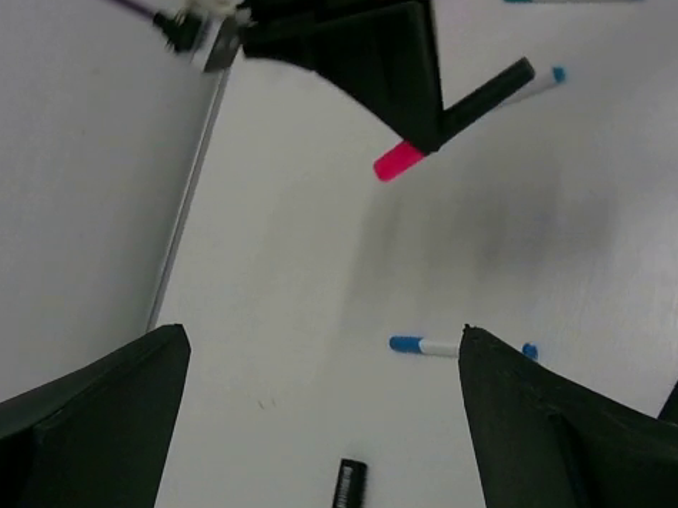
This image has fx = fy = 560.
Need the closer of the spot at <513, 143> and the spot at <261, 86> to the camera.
spot at <513, 143>

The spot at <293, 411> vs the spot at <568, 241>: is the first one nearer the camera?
no

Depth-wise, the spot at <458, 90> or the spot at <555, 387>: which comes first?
spot at <555, 387>

